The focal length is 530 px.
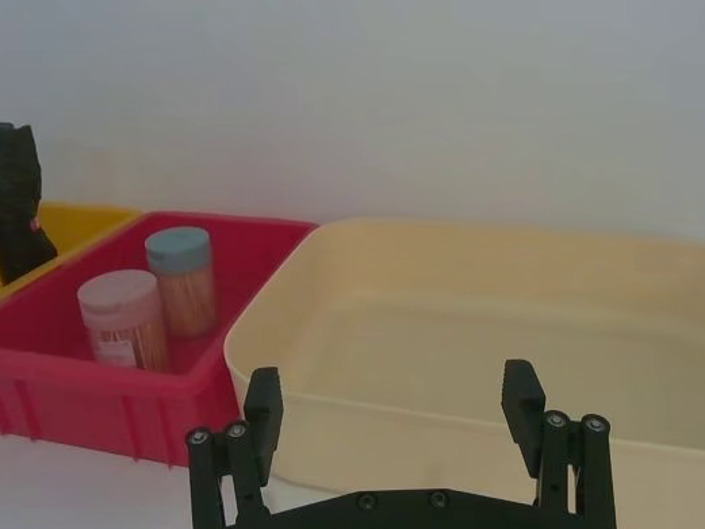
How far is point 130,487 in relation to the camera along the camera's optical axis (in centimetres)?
31.5

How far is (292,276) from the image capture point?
1.325ft

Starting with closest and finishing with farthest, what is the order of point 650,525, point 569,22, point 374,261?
point 650,525, point 569,22, point 374,261

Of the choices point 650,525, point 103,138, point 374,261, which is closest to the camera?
point 650,525

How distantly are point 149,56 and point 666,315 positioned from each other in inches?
20.92

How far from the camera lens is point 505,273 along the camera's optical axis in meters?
0.47

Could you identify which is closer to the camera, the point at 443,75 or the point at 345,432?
the point at 345,432

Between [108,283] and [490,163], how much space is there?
1.095ft

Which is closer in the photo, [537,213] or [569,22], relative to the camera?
[569,22]

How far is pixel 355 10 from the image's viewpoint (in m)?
0.46

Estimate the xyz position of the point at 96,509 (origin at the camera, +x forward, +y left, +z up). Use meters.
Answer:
(0.303, 0.144, -0.138)

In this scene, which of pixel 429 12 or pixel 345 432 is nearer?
pixel 345 432

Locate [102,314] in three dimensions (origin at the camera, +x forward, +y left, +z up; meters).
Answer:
(0.338, 0.157, -0.031)

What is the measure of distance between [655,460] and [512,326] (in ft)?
0.73

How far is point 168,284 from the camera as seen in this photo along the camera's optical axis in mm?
419

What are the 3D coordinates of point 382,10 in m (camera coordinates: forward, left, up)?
(0.451, -0.026, 0.218)

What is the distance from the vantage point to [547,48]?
0.43 m

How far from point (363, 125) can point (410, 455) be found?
0.33 m

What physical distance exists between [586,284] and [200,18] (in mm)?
425

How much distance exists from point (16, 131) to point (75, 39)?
166mm

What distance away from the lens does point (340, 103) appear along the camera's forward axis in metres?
0.50

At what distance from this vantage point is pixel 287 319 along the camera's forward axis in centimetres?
39.6

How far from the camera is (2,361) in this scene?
30.9 centimetres
